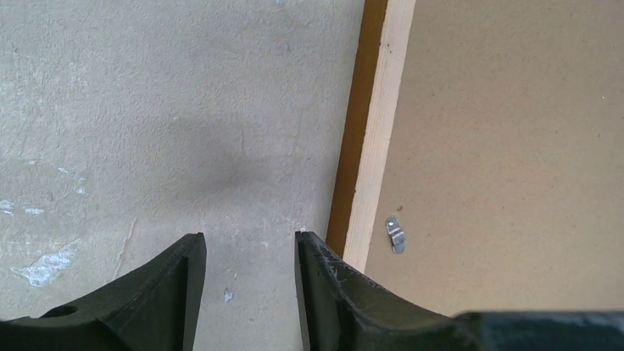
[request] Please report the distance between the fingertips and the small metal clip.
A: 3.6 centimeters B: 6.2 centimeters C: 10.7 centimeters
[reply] C: 10.7 centimeters
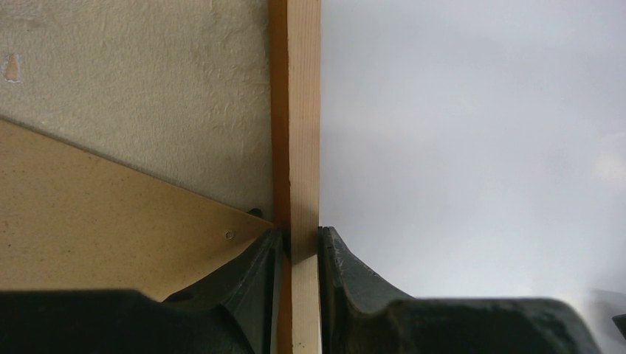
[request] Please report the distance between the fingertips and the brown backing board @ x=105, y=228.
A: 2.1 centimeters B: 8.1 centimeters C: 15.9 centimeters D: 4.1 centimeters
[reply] B: 8.1 centimeters
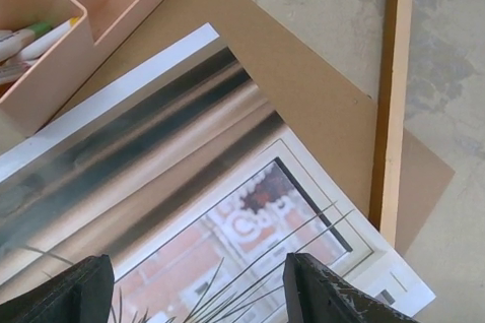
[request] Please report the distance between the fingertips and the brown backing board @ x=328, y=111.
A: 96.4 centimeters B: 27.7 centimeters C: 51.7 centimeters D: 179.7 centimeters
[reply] B: 27.7 centimeters
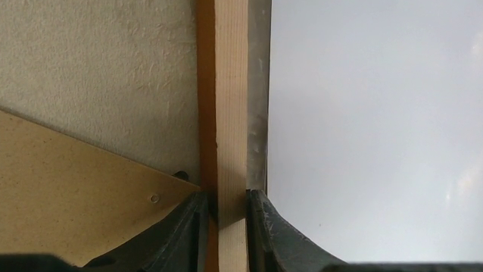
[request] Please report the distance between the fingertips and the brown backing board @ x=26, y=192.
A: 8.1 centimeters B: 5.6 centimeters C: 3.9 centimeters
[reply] A: 8.1 centimeters
